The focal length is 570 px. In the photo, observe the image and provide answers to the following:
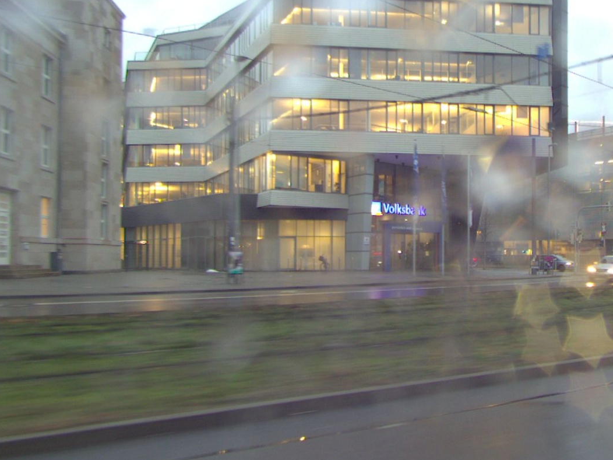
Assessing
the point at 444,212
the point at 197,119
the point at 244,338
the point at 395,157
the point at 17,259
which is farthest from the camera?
the point at 197,119

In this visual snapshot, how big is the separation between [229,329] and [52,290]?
1012cm

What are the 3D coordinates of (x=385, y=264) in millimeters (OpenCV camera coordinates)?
(5905, 2443, 42178)

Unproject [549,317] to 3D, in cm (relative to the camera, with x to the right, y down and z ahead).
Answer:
(502, 173, 1134)

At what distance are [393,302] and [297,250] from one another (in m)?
29.2

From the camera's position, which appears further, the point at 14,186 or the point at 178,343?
the point at 14,186

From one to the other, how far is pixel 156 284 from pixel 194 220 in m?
27.4

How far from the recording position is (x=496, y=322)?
10600 millimetres

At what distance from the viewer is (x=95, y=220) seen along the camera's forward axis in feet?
111

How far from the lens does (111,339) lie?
351 inches

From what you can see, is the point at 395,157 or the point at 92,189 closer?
the point at 92,189

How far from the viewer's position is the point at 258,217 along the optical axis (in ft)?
144

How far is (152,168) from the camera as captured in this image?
59.6 m

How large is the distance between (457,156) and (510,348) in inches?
1509

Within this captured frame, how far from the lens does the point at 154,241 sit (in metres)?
43.4

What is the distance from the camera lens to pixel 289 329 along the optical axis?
33.4ft

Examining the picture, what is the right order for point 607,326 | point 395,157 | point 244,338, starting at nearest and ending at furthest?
point 244,338 → point 607,326 → point 395,157

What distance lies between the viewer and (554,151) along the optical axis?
1606 inches

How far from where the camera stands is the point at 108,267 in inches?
1368

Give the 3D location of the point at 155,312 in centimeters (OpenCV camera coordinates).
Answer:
(-329, 175, 1299)

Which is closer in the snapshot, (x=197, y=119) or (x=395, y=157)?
(x=395, y=157)

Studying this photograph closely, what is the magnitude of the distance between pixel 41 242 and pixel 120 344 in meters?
24.4

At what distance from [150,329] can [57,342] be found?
1773 millimetres
